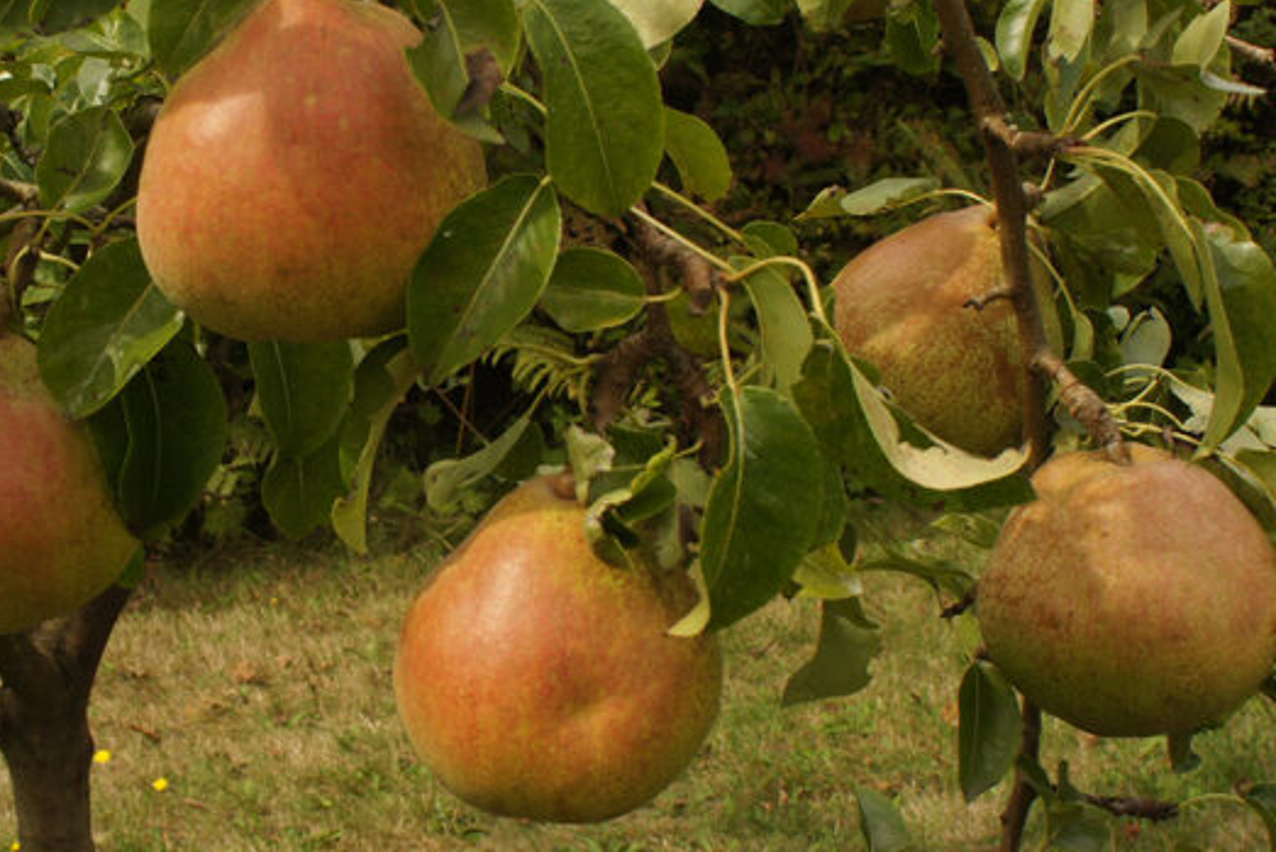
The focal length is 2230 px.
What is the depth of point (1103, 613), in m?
0.698
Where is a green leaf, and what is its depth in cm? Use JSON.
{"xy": [759, 504], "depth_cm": 55.1}
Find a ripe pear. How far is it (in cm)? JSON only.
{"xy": [301, 174], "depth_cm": 55.3}
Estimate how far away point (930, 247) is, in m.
0.813
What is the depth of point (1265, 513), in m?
0.742
